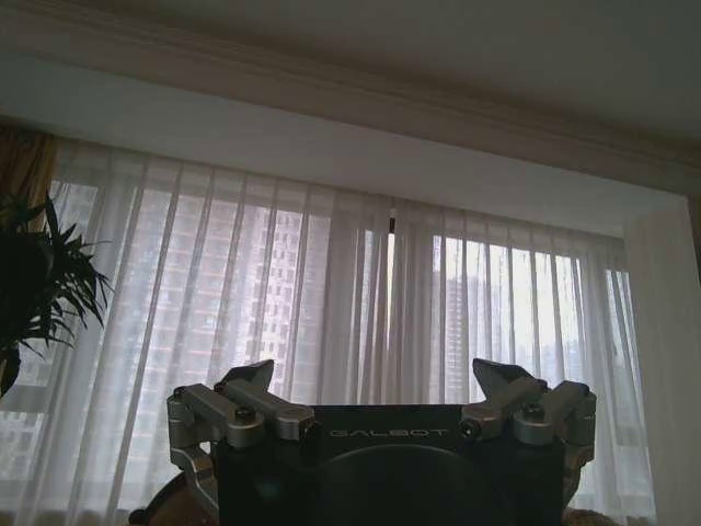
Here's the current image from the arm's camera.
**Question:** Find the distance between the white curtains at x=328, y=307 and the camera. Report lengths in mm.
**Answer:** 2481 mm.

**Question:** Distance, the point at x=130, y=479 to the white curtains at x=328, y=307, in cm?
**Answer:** 127.8 cm.

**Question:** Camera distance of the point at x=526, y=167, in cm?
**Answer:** 203.6 cm.

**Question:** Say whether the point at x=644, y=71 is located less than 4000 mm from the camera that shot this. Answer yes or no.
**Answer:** Yes.

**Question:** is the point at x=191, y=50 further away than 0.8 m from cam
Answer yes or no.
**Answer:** Yes.

